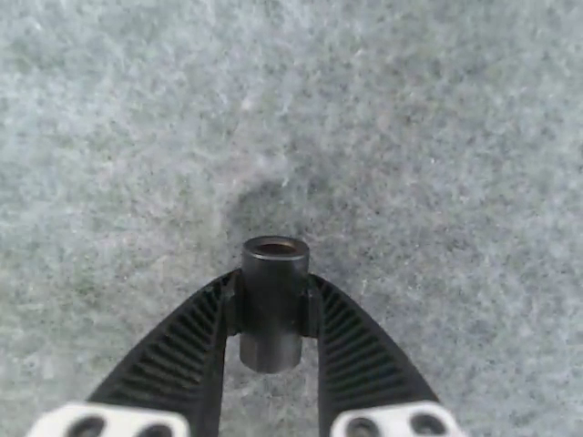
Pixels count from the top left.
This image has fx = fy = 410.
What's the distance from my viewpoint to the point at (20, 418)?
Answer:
About 13.0 centimeters.
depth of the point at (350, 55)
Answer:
About 12.5 centimeters.
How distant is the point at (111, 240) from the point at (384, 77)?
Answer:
About 9.8 centimeters.
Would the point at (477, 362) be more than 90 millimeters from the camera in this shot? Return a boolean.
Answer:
True
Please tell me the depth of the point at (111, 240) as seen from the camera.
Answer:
About 12.7 centimeters.
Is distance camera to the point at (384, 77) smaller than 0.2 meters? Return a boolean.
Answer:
True
